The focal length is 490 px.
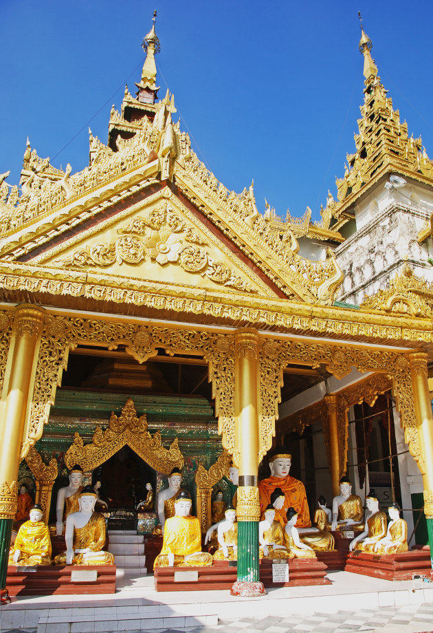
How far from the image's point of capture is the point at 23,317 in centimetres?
637

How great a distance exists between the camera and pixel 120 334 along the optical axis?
6887mm

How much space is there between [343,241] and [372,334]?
51.5ft

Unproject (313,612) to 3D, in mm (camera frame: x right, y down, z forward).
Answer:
(1160, 3554, 5895)

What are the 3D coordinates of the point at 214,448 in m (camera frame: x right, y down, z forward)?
(-0.03, 2.63, 9.82)

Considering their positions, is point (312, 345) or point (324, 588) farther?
point (312, 345)

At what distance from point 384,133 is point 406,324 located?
17542mm

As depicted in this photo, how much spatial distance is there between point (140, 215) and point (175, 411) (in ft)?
13.8

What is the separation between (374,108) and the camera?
24.2 metres

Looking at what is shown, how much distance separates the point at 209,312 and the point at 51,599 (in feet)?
12.9

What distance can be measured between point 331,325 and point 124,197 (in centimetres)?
361

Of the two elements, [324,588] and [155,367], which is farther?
[155,367]

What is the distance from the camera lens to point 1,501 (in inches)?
221

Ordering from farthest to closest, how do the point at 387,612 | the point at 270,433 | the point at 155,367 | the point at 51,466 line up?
the point at 155,367 → the point at 51,466 → the point at 270,433 → the point at 387,612

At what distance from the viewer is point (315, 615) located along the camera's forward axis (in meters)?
5.78

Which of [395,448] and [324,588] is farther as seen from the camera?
[395,448]

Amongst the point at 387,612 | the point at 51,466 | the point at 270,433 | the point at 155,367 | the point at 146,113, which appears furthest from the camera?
the point at 146,113

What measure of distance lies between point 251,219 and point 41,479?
576 cm

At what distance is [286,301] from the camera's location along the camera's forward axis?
7156 millimetres

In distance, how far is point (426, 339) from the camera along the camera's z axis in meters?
7.77

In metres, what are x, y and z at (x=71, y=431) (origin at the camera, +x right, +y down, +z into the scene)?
(-2.71, 2.14, 9.19)

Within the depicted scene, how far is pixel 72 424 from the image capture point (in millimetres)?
9195

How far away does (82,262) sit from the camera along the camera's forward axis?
664 centimetres
